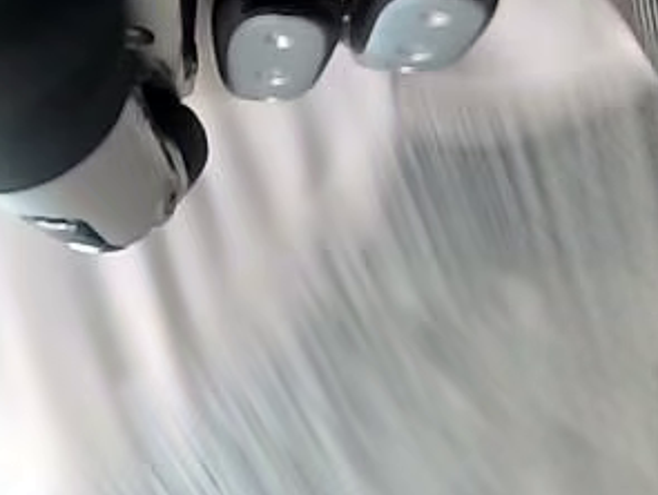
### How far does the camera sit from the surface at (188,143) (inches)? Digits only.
5.3

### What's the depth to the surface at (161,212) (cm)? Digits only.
13.8

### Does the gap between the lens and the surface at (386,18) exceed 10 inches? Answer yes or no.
no

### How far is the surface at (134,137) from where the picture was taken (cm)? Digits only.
10.7

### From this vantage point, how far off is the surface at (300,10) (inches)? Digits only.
4.5

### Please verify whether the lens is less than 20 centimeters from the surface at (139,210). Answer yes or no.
yes

